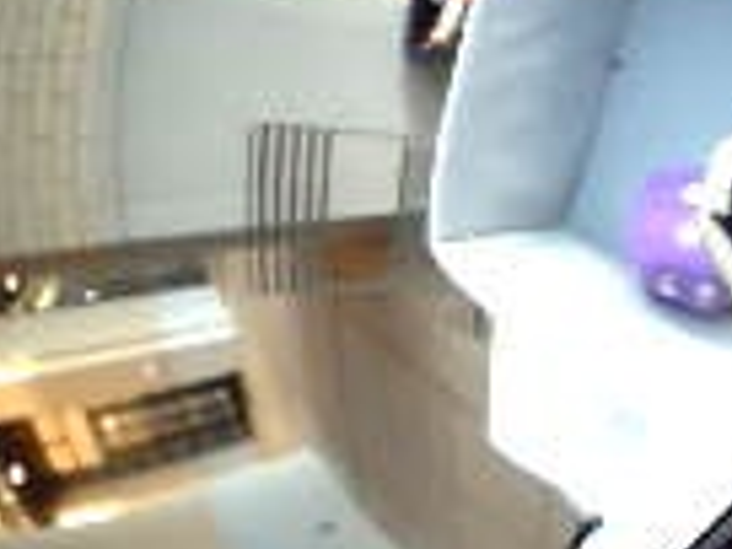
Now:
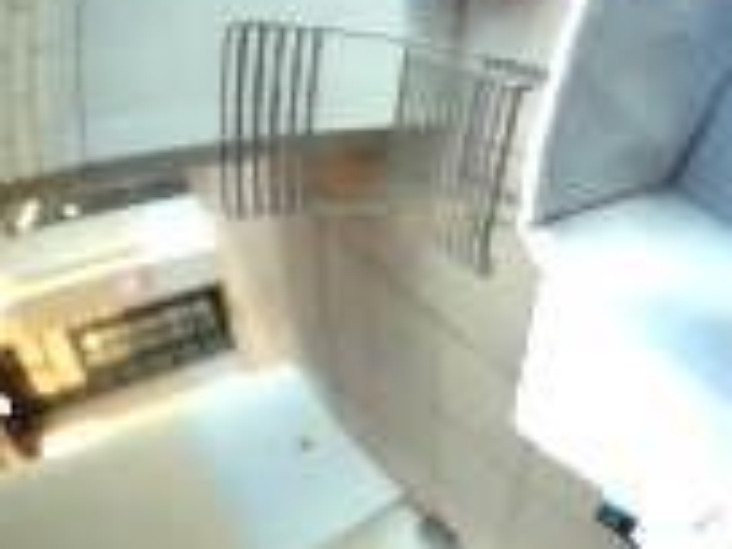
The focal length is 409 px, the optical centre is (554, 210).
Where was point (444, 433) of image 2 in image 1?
[462, 511]
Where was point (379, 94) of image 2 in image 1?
[383, 184]
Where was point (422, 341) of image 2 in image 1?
[436, 419]
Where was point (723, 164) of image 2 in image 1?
[601, 206]
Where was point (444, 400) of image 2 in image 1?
[460, 477]
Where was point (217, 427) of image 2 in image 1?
[236, 512]
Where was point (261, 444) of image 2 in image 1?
[280, 529]
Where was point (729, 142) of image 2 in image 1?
[602, 189]
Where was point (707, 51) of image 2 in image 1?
[563, 129]
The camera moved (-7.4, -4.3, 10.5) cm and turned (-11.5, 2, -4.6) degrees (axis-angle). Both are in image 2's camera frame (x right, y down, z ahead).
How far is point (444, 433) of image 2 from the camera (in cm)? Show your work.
In image 1: (462, 511)
Lens distortion: too large to triangulate
Depth by eye: about 204.3 cm
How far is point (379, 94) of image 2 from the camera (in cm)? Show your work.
In image 1: (383, 184)
Lens distortion: too large to triangulate
Depth by eye: about 121.6 cm
